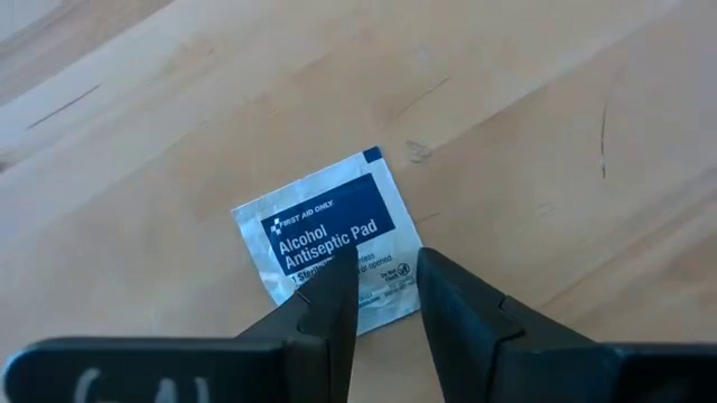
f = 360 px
Q1. With depth held fixed, what translation aligns the gripper with the white packet at pixel <340, 208> in cm?
A1. left by 1.7 centimeters, up by 1.1 centimeters

Q2. how far forward must the claw go to be level with the white packet at pixel <340, 208>
Report lengths in cm.
A2. 2.1 centimeters

